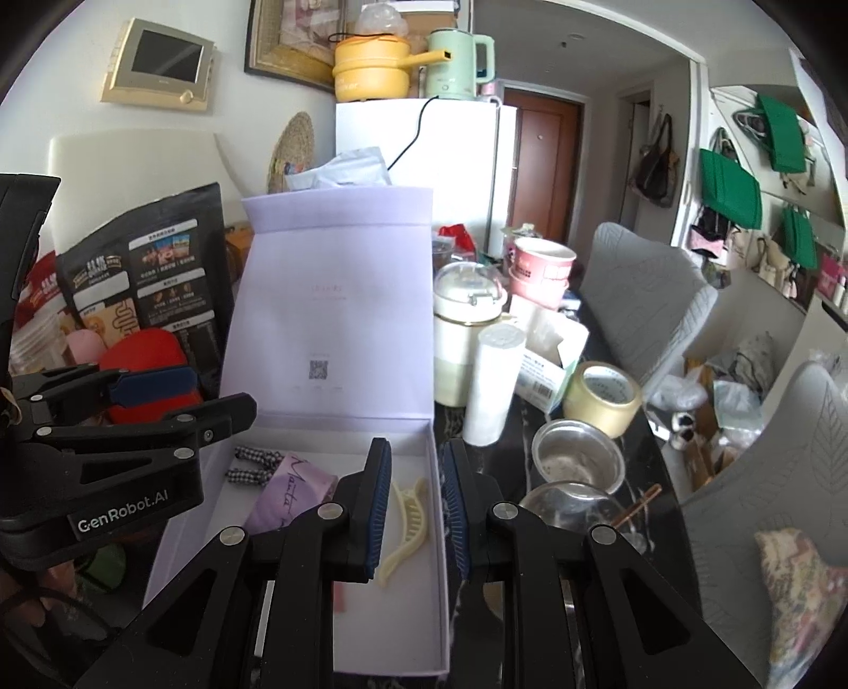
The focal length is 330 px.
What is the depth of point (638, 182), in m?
1.444
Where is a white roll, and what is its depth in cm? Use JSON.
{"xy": [498, 343], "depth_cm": 28.4}
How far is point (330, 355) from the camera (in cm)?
31.1
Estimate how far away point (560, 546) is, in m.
0.066
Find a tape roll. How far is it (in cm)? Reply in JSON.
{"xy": [602, 407], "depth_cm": 33.8}
